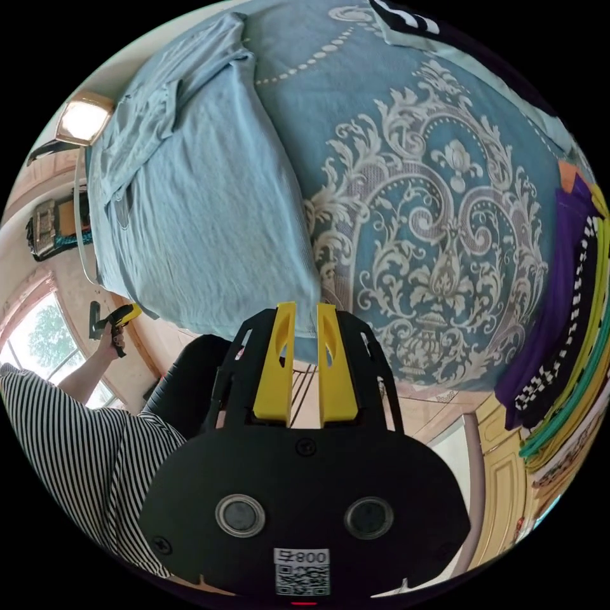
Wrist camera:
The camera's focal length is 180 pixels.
Question: Hey, which is nearer the camera, the point at (x=393, y=297) or the point at (x=350, y=210)?
Options: the point at (x=350, y=210) | the point at (x=393, y=297)
Answer: the point at (x=350, y=210)

Question: distance from camera to the point at (x=283, y=222)?
Options: 20.0 in | 11.7 in
Answer: 11.7 in

Question: Which is closer to where the photo was taken from, the point at (x=416, y=205) or the point at (x=424, y=302)?
Options: the point at (x=424, y=302) | the point at (x=416, y=205)
Answer: the point at (x=416, y=205)

Question: the camera and the point at (x=323, y=209) more than 20 in apart?
Options: Yes | No
Answer: No

Question: distance from camera to the point at (x=419, y=263)?
Options: 10.2 in | 5.7 in | 18.2 in | 3.2 in
Answer: 10.2 in

Question: Calculate the distance from the point at (x=350, y=210) to the point at (x=323, y=209).
Options: 1.8 in | 3.1 in
Answer: 1.8 in

